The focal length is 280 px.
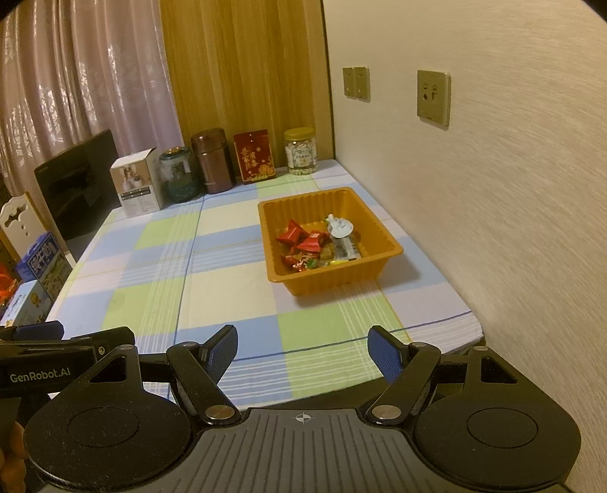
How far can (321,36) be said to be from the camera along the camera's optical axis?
2.276 ft

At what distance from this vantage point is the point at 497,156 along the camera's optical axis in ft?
0.898

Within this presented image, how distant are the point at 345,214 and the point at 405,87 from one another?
1.019ft

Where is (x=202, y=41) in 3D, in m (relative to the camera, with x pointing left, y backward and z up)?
(0.304, -0.633, 0.676)

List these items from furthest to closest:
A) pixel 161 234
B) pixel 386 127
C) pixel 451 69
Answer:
pixel 161 234, pixel 386 127, pixel 451 69

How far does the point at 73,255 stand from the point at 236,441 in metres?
1.430

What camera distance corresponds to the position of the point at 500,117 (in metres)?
0.245

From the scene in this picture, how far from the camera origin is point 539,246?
0.781 ft

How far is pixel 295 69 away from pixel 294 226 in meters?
0.573

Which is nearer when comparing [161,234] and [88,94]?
[161,234]

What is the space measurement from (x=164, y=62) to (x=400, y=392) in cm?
183.4

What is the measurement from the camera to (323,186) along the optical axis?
796 millimetres

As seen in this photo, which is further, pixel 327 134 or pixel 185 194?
pixel 327 134

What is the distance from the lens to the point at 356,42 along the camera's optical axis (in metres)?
0.534

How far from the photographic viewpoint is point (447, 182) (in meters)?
0.398

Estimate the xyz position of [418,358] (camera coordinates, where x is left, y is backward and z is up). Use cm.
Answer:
(-3.8, -8.2, -3.1)

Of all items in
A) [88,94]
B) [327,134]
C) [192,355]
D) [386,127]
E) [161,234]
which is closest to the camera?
[192,355]

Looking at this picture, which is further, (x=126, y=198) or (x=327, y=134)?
(x=327, y=134)

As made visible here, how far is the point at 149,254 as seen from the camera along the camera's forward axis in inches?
24.61

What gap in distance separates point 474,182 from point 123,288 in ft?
2.247

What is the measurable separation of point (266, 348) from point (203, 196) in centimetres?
62.6

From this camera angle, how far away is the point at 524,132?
0.217 m

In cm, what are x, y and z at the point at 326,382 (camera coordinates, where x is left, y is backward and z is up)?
(-3.1, -33.9, -15.3)
